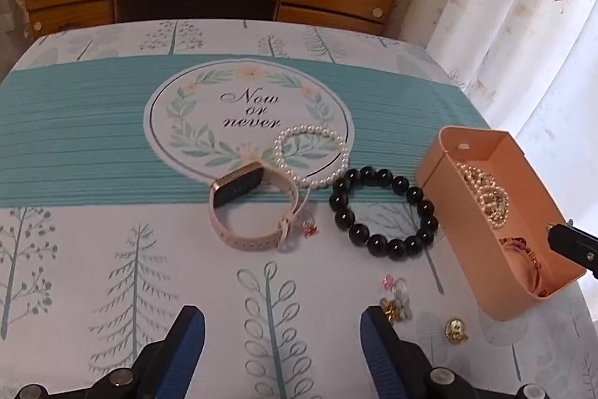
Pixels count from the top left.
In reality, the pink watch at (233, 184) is 61 millimeters wide.
